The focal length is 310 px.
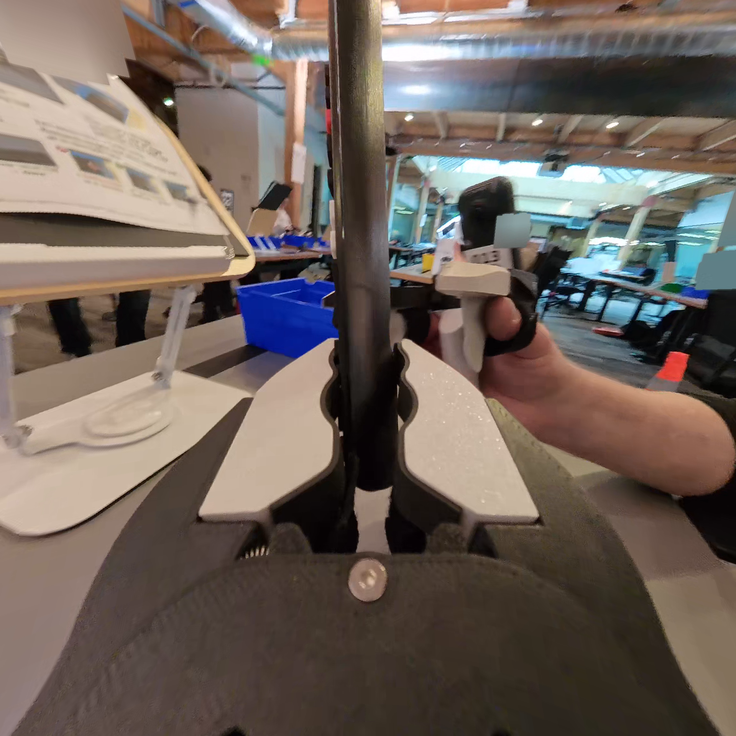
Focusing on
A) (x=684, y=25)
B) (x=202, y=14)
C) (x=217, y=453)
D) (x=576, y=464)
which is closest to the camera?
(x=217, y=453)

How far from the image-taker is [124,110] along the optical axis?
32.8cm

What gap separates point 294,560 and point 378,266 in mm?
85

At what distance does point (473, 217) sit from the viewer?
0.254m

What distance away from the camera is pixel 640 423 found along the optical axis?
0.970ft

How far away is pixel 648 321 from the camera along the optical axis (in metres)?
4.325

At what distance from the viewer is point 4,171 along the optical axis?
208mm

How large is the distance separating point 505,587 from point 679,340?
14.918ft

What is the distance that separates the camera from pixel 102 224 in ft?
0.810

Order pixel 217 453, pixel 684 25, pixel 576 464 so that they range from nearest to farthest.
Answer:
pixel 217 453 < pixel 576 464 < pixel 684 25

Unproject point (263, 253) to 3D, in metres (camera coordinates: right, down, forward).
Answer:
(-0.857, -0.943, 2.544)

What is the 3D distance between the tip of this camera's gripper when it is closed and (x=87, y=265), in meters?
0.212

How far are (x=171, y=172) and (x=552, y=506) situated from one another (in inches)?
17.56

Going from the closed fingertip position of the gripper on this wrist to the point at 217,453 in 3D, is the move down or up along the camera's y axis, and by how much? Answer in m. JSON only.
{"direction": "down", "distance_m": 0.031}

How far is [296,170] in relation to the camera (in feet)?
13.735

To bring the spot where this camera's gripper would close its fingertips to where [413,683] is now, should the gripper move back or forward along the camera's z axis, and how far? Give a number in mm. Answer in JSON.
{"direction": "back", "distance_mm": 104}

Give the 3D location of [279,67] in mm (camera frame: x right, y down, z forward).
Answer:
(-1209, -4093, 4208)

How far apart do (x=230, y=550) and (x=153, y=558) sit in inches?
0.53

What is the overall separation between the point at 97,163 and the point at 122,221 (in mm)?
59

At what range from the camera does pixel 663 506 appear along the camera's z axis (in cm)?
31.3

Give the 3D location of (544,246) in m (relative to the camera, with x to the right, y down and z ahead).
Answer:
(1.144, -0.790, 2.005)

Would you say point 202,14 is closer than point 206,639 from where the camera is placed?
No

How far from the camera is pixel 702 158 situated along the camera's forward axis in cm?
486.5

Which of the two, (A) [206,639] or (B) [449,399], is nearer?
(A) [206,639]

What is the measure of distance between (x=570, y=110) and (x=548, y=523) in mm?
4731

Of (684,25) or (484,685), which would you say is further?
(684,25)

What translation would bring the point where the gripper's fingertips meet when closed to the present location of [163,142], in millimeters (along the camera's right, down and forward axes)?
(-234, -247, 209)
